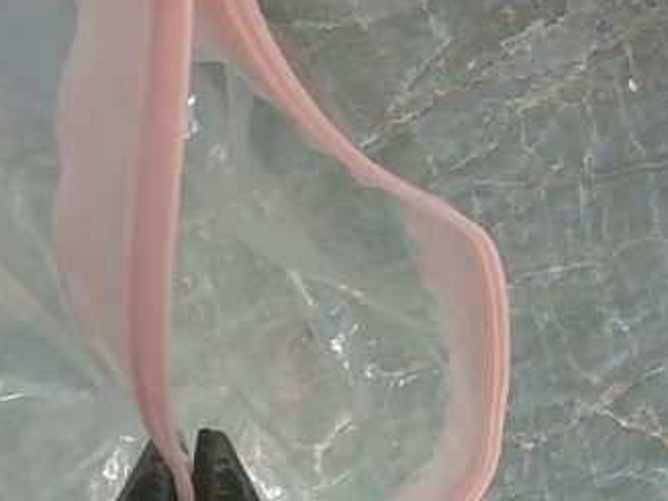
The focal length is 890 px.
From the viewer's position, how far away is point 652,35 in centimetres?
37.6

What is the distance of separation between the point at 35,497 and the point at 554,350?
21.3cm

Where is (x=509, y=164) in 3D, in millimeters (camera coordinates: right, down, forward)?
(65, -32, 356)

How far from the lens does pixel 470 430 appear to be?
358 millimetres

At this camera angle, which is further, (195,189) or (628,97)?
(628,97)

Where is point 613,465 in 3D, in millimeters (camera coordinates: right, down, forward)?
(117, 92, 389)

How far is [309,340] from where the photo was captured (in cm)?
32.9

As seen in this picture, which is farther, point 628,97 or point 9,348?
point 628,97

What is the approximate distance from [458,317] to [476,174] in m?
0.06

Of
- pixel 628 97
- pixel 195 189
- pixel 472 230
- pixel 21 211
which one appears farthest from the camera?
pixel 628 97

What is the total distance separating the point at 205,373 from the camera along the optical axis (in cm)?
31.5

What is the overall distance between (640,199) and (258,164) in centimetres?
16.3

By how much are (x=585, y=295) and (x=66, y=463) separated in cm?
21.6

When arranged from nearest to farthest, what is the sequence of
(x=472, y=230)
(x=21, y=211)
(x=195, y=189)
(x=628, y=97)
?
(x=21, y=211)
(x=195, y=189)
(x=472, y=230)
(x=628, y=97)

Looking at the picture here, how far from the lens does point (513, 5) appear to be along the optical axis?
1.150ft

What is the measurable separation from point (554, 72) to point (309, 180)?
0.11m

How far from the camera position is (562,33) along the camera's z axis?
0.36 meters

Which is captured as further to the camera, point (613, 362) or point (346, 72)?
point (613, 362)

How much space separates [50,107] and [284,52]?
0.08 meters

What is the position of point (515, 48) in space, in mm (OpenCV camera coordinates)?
(66, -75, 353)

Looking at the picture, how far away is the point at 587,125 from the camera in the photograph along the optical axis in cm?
36.8

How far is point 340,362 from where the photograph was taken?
13.18 inches

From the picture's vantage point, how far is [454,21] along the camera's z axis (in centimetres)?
34.2
